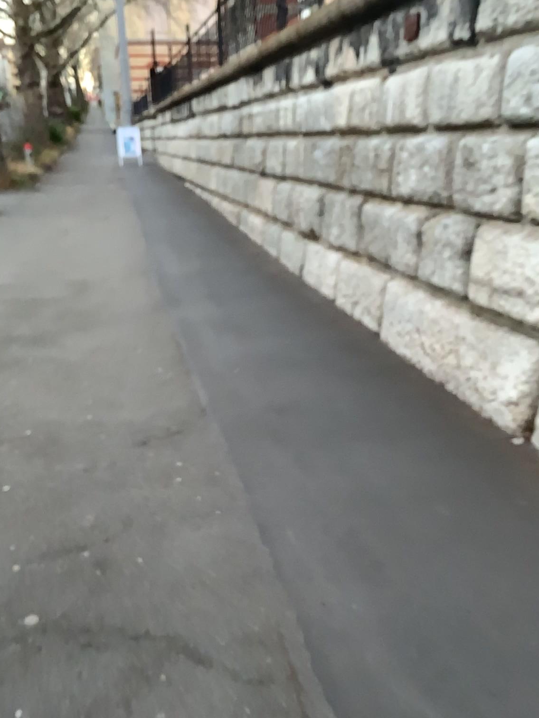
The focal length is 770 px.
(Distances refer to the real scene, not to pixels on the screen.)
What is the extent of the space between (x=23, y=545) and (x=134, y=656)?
0.75 m

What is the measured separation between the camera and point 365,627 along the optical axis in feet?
7.47

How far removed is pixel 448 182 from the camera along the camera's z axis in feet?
14.3

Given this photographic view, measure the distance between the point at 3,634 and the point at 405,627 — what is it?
119 centimetres

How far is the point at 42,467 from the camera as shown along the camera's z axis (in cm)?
337

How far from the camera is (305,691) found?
2050 mm

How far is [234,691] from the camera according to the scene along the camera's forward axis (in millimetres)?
2056

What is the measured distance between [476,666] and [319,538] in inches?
30.1

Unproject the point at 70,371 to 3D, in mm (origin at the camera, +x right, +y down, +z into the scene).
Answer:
(-1205, 74, 4650)

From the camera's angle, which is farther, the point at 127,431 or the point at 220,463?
the point at 127,431

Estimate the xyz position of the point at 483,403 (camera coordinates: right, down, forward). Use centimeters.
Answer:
(108, 22, 387)

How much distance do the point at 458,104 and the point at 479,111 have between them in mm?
286

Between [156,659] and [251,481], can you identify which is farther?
[251,481]

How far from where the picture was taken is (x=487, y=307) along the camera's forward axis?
393 centimetres

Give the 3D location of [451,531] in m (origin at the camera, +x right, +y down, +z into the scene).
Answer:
(0.65, 0.62, 2.77)

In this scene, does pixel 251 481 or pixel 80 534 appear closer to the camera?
pixel 80 534

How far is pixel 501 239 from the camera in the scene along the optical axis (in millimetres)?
3790

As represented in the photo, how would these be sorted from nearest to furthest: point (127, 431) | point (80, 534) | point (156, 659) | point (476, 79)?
point (156, 659) → point (80, 534) → point (127, 431) → point (476, 79)

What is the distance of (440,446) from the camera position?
3.48 m

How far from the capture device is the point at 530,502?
9.67 ft

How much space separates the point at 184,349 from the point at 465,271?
1.84m

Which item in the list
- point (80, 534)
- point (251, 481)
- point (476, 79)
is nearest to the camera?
point (80, 534)

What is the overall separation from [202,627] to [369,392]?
209 centimetres
